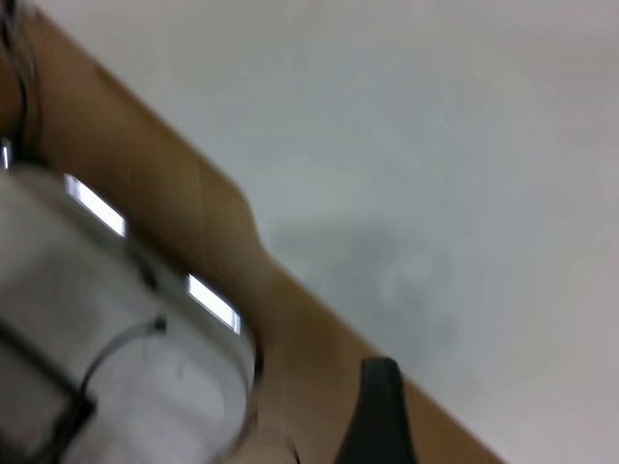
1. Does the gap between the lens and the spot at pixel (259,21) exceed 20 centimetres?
Yes
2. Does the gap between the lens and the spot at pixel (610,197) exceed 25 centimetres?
Yes
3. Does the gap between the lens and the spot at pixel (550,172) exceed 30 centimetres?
Yes
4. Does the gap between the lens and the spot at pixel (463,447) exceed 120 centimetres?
No
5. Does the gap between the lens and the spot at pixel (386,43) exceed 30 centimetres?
Yes
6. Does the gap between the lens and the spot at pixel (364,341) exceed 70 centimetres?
No
